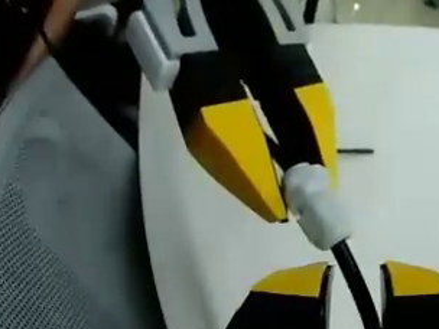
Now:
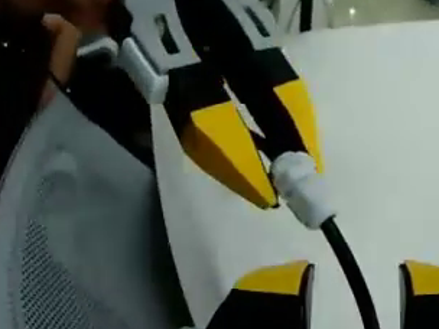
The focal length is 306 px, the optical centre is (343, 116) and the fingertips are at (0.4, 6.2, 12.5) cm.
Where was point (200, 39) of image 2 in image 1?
[219, 24]
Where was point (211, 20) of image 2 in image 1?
[234, 4]
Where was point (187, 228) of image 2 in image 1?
[165, 215]
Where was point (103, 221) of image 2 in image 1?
[79, 197]
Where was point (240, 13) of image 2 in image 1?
[266, 1]
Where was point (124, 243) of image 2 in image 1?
[99, 223]
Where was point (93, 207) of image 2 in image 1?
[72, 178]
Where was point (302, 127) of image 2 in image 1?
[321, 137]
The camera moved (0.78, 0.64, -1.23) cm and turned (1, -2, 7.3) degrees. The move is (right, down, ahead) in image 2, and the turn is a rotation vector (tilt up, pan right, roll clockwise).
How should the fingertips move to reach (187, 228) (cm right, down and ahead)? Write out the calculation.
Same point in image 1: (165, 215)
Lens distortion: too large to triangulate
Depth: about 28.2 cm
Right of the camera: about -16.7 cm
Down from the camera: about 12.0 cm
Offset = (right, down, depth) - fingertips = (-16.7, 12.0, 28.2) - (0.4, 6.2, 12.5) = (-17.1, 5.8, 15.7) cm
Between the fingers? no
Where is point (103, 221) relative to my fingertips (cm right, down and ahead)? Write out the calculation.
Same point in image 1: (79, 197)
Lens distortion: too large to triangulate
Depth: about 22.0 cm
Right of the camera: about -23.7 cm
Down from the camera: about 10.3 cm
Offset = (right, down, depth) - fingertips = (-23.7, 10.3, 22.0) - (0.4, 6.2, 12.5) = (-24.1, 4.1, 9.5) cm
Between the fingers? no
